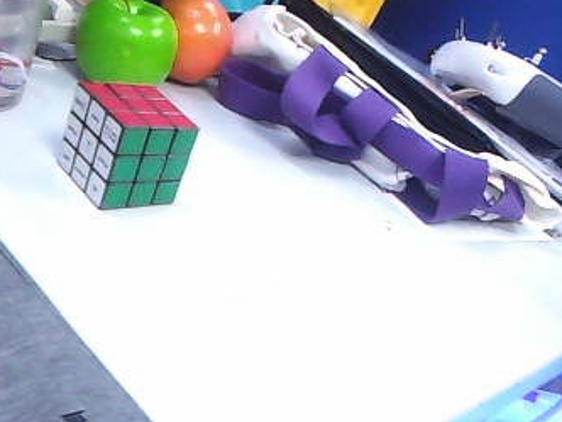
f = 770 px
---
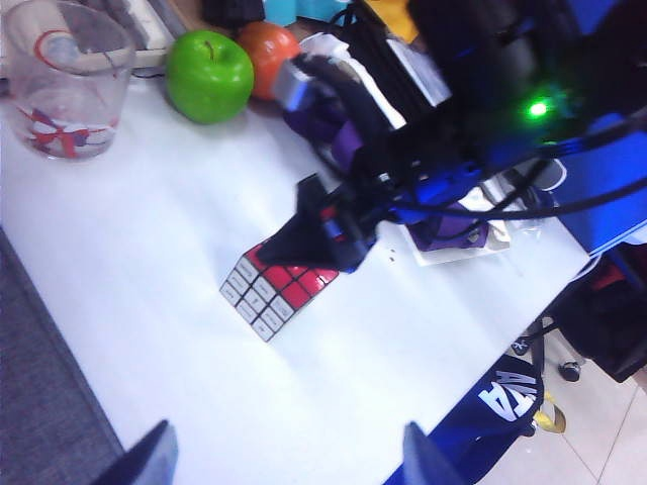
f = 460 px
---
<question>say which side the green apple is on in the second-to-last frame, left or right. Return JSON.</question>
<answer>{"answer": "left"}</answer>
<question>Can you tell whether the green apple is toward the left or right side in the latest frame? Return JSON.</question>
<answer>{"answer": "left"}</answer>
